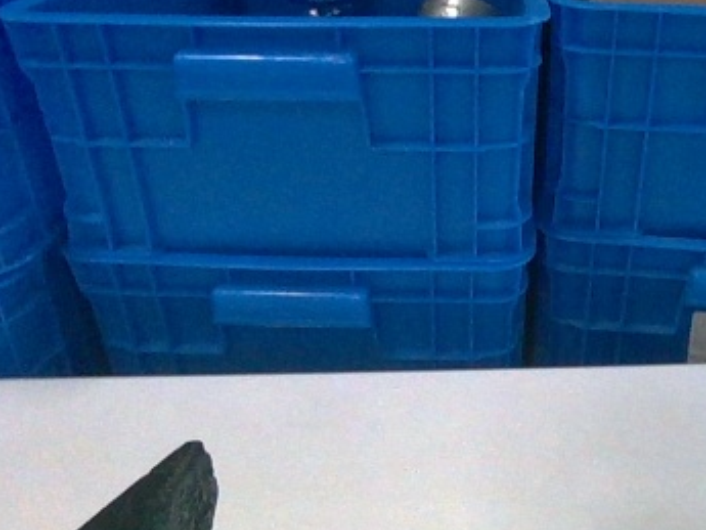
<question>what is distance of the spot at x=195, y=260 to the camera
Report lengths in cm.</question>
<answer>56.4 cm</answer>
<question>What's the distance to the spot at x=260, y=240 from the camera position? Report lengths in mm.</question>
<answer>557 mm</answer>
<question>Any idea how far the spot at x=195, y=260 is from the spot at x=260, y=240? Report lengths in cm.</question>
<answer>4.5 cm</answer>
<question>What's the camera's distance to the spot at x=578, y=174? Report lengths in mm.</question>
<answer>539 mm</answer>
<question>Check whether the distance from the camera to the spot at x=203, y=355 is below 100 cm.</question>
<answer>yes</answer>
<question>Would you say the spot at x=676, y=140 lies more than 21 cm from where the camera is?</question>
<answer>yes</answer>
